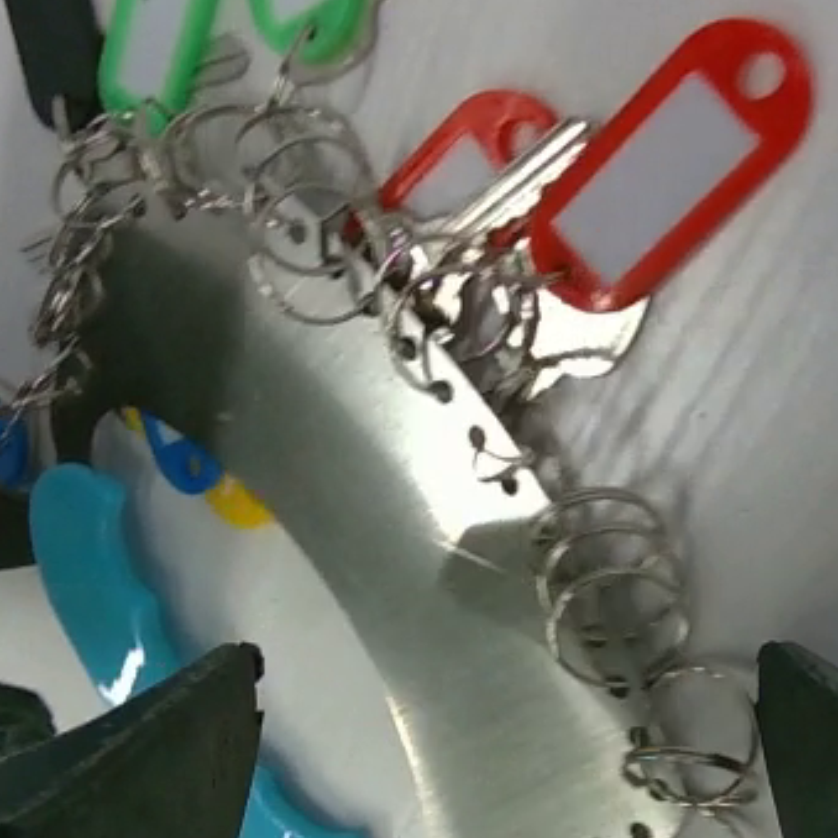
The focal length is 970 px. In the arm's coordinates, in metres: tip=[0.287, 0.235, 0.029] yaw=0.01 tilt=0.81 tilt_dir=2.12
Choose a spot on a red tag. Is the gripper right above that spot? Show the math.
Red tag: pixel (723, 114)
Going straight down, the gripper lands at: (567, 627)
Offset right in the picture ≈ 0.025 m
Offset up in the picture ≈ 0.080 m
Picture right, in the arm's axes = (cos(yaw), sin(yaw)) = (cos(0.01), sin(0.01)) = (1.000, 0.010)
Picture up, in the arm's axes = (-sin(yaw), cos(yaw)) = (-0.010, 1.000)
Move = offset right × picture right + offset up × picture up = 0.025 × (1.000, 0.010) + 0.080 × (-0.010, 1.000) = (0.024, 0.080) m
Target = tip + move = (0.287, 0.235) + (0.024, 0.080) = (0.311, 0.315) m
Distance to move = √(0.024² + 0.080²) = 0.084 m
Lined up (within 0.02 m)? 0.084 ≥ 0.02, so no
